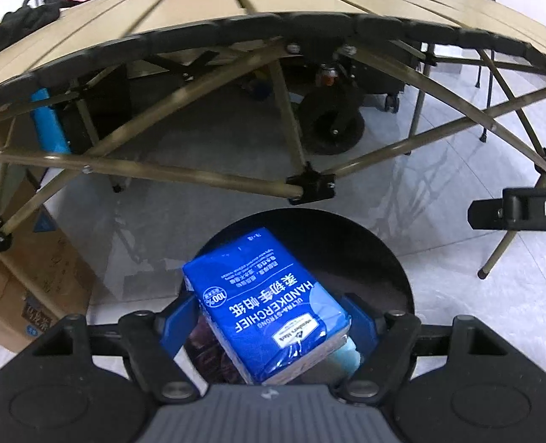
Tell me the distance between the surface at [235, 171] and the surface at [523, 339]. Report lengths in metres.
Looks like 0.800 m.
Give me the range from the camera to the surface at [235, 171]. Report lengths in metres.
Close to 0.813 m.
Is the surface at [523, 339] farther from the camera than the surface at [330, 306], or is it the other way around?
The surface at [523, 339] is the more distant one.
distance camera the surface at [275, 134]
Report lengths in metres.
Around 0.915 m.
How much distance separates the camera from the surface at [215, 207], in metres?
Maybe 0.734 m.
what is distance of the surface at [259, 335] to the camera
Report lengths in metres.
That's 0.122 m.
